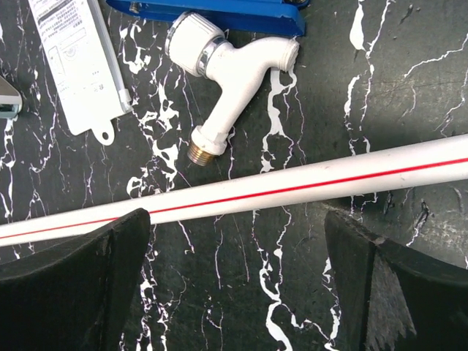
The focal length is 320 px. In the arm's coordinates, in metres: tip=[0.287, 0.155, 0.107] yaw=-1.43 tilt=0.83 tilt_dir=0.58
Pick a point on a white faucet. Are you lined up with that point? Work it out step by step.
White faucet: pixel (199, 49)
Where the gripper would land if it went straight down: (283, 191)
Offset right in the image ≈ -0.054 m
Offset up in the image ≈ 0.094 m
Image right, in the arm's axes = (cos(yaw), sin(yaw)) = (cos(-1.43), sin(-1.43)) = (0.140, -0.990)
Image up, in the arm's axes = (-sin(yaw), cos(yaw)) = (0.990, 0.140)
Move = offset right · image right + offset up · image up = -0.054 · (0.140, -0.990) + 0.094 · (0.990, 0.140) = (0.086, 0.067) m
New position = tip + move = (0.287, 0.155) + (0.086, 0.067) = (0.373, 0.222) m
Length of the move = √(0.086² + 0.067²) = 0.109 m
Lined up (within 0.02 m)? 0.109 ≥ 0.02, so no
